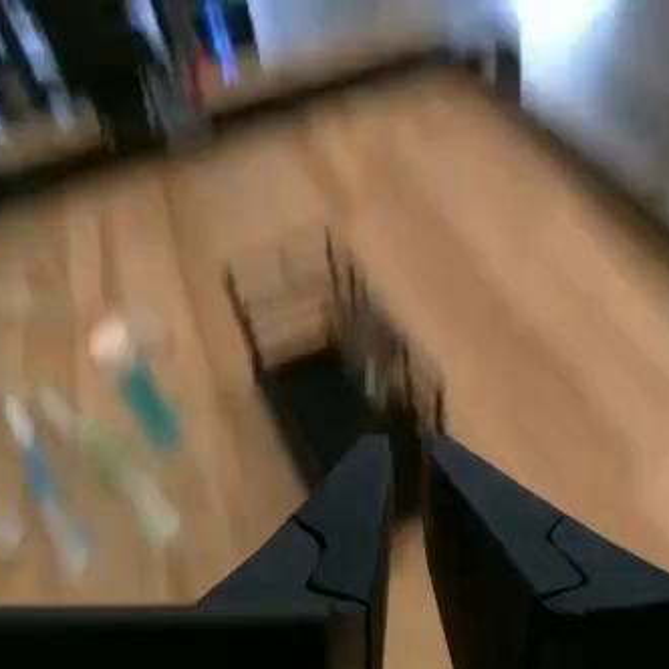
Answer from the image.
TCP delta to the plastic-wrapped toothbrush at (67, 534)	left 18.8 cm, down 19.0 cm and forward 24.4 cm
